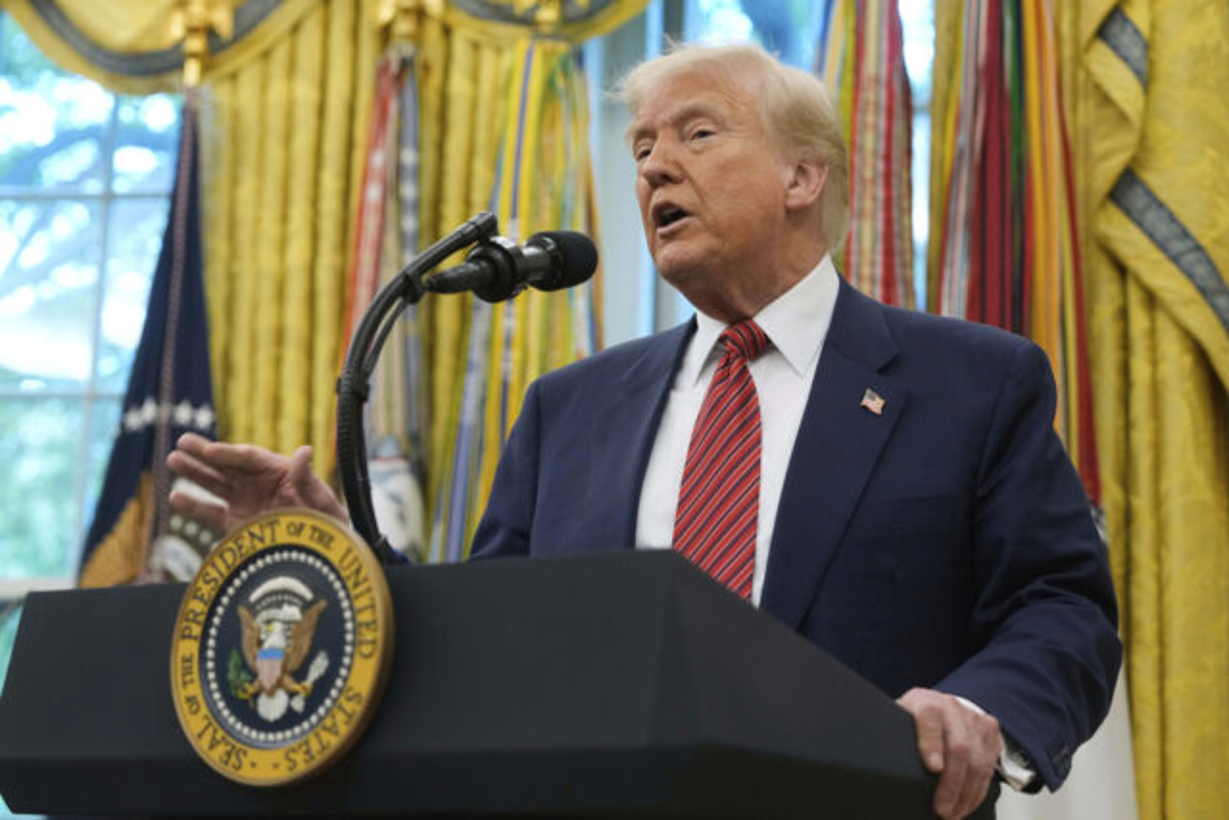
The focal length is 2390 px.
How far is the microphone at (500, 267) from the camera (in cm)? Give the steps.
Edges: (424, 285), (597, 250)
Physical size parallel to the image plane ~ 13.9 cm
Size in the image = sqrt((597 - 424)**2 + (285 - 250)**2) = 177 px
Depth = focal length * physical size / size in the image = 2390 * 13.9 / 177 = 187.7 cm
